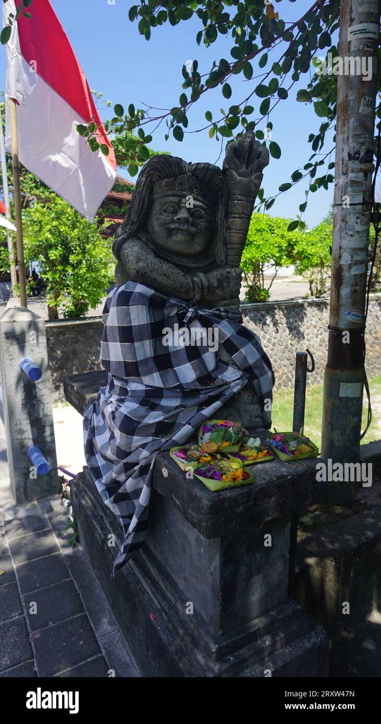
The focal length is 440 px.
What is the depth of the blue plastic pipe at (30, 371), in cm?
304.9
